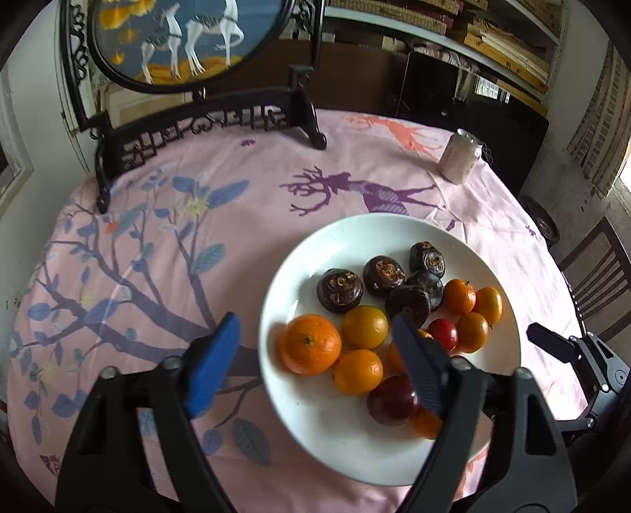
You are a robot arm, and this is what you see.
1. For the white plate at <299, 425> and the yellow-orange fruit at <364, 327>, whose distance to the camera is larger? Format: JSON
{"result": "yellow-orange fruit"}
2. How far does the surface at <392, 388> lie from the point of view of this shot (inches)? No need to be exact. Format: JSON
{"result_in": 6}
3. Which is nearest the camera out of the large orange at <310, 343> and the surface at <454, 96>? Format: JSON
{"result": "large orange at <310, 343>"}
4. whats closer to the camera the surface at <449, 313> or the surface at <471, 70>
Format: JSON
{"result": "surface at <449, 313>"}
